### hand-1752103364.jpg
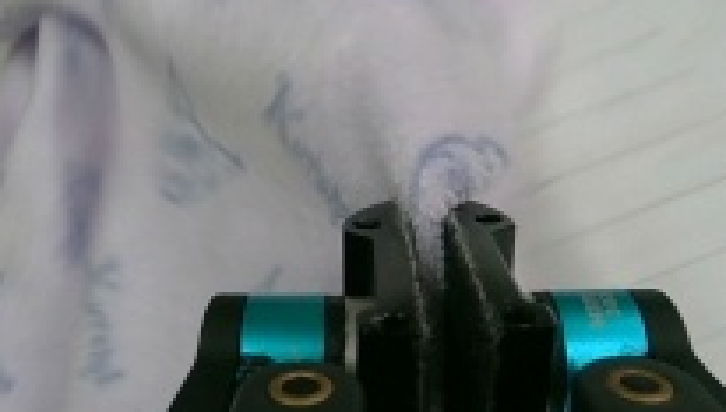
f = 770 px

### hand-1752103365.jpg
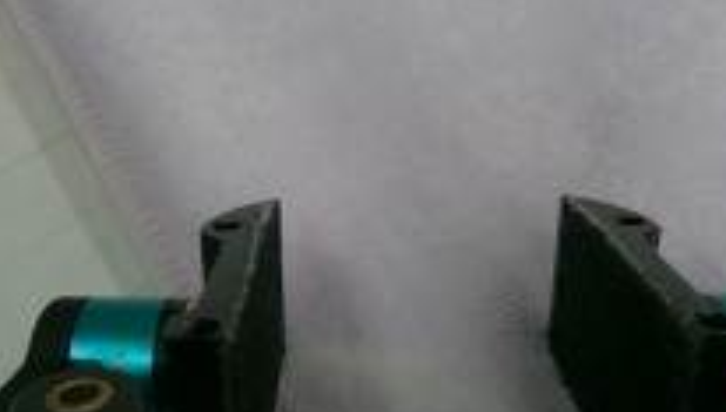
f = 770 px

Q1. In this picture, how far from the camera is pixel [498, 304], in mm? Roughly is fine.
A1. 120 millimeters

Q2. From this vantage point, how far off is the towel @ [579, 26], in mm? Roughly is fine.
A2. 153 millimeters

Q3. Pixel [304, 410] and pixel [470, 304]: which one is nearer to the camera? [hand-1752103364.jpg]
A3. Pixel [304, 410]

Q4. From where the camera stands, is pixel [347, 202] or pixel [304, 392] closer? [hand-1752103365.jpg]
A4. Pixel [304, 392]

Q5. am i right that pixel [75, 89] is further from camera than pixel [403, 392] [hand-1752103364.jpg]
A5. Yes

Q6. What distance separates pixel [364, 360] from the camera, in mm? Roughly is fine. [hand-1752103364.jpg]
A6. 81 millimeters

